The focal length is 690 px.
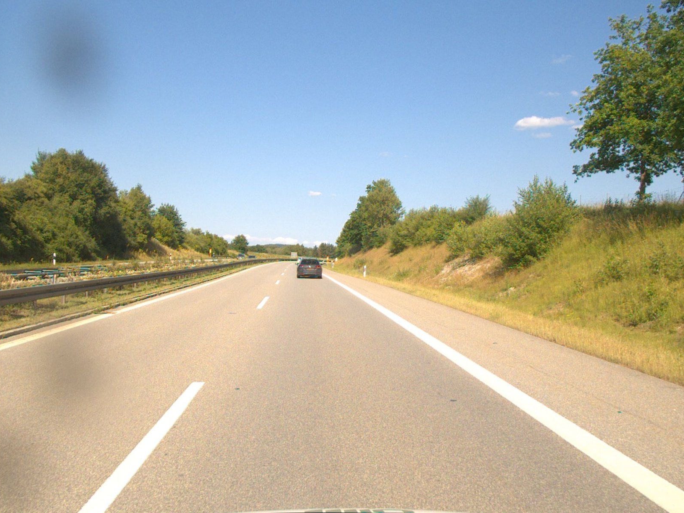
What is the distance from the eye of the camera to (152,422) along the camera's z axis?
6356 mm

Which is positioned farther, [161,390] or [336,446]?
[161,390]

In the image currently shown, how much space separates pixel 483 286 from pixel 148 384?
2753 centimetres

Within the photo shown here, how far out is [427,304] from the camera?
73.7 ft

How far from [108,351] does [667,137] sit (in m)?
19.1

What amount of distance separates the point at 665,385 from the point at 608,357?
2.45 meters

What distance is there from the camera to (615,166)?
3540 cm

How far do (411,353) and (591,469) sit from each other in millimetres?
6032

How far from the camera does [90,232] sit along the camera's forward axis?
7379cm

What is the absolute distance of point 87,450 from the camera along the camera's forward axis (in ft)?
17.7

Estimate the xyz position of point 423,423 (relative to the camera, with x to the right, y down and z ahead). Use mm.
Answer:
(764, 1488, 6489)

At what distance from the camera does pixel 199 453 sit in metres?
5.43

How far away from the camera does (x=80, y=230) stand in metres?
68.9

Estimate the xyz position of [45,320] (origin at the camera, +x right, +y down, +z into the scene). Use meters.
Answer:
(-6.37, 1.31, 14.67)

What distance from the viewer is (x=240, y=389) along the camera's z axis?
25.8 ft

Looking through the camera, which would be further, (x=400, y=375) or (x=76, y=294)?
(x=76, y=294)

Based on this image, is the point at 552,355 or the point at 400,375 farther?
the point at 552,355

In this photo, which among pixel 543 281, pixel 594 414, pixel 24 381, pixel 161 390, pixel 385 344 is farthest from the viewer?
pixel 543 281

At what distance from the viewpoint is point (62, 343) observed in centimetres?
1178

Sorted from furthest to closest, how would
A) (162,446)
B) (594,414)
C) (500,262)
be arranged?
1. (500,262)
2. (594,414)
3. (162,446)

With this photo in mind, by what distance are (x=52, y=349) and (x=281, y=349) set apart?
373 cm

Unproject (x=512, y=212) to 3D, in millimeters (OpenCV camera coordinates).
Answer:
(8230, -2018, 33642)

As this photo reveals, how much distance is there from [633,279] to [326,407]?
16890 mm
